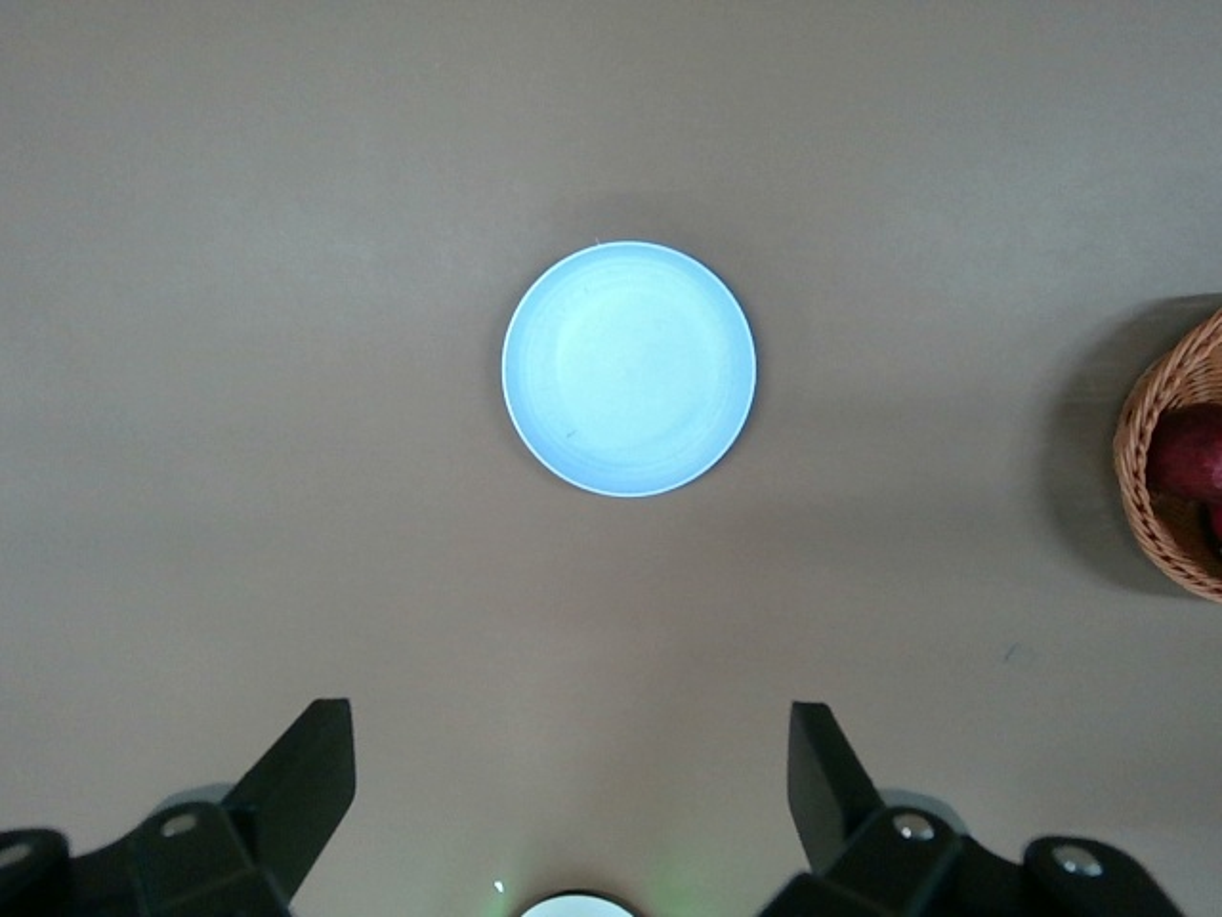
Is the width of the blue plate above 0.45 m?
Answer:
no
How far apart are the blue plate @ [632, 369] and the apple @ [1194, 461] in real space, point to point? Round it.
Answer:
0.41 m
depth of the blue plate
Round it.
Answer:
0.60 m
